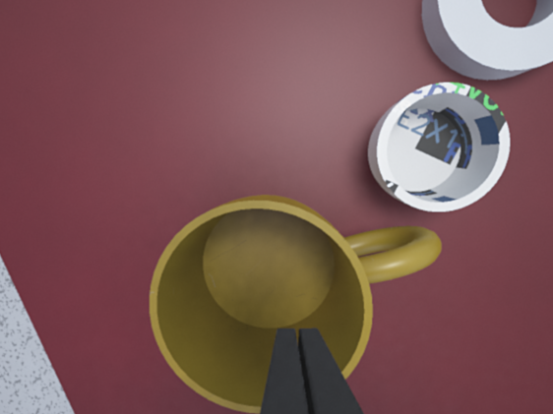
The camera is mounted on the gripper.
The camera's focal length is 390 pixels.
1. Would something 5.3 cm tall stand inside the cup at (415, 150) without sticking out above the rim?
No.
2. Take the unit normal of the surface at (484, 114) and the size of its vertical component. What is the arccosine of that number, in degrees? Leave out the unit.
88
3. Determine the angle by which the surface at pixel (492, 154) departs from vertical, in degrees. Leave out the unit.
1
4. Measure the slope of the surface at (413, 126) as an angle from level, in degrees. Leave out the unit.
0
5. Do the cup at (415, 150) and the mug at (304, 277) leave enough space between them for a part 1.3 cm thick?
No.
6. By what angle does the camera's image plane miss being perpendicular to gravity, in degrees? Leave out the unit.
7
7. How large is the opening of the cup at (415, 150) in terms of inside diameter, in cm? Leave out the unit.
4.1
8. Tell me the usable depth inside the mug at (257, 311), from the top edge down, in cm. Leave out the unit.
5.9
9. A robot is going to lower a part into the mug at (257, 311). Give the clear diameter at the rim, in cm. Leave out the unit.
7.0
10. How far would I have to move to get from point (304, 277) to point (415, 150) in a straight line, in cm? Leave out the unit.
7.7
